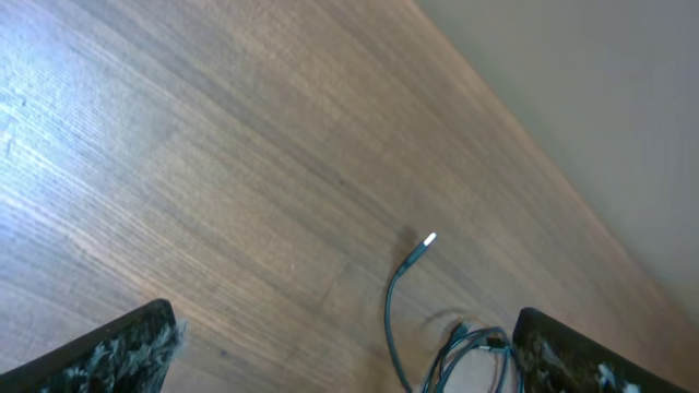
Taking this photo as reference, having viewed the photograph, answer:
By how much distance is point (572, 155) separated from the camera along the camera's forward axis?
0.463 metres

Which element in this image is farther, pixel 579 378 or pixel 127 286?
pixel 127 286

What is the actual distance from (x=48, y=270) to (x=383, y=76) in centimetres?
30.0

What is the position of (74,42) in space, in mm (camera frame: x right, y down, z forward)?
(-177, -100, 225)

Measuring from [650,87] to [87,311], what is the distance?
51.2 cm

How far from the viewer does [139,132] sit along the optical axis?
0.235 metres

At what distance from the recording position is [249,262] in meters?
0.257

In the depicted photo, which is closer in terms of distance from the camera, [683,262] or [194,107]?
[194,107]

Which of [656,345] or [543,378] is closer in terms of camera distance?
[543,378]

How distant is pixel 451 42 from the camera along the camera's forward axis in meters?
0.409

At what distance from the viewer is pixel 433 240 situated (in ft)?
1.134

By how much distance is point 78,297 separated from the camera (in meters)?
0.205

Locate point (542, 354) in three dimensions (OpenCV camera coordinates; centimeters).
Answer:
(4.5, 3.7, 8.3)

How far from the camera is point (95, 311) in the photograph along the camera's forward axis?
8.19 inches

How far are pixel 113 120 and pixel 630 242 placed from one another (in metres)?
0.665

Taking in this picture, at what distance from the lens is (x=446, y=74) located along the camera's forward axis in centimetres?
39.5

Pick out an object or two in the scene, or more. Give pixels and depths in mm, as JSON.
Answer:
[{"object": "pale wall", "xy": [612, 87], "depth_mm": 371}]

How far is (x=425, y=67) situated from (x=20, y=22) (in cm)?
32.8
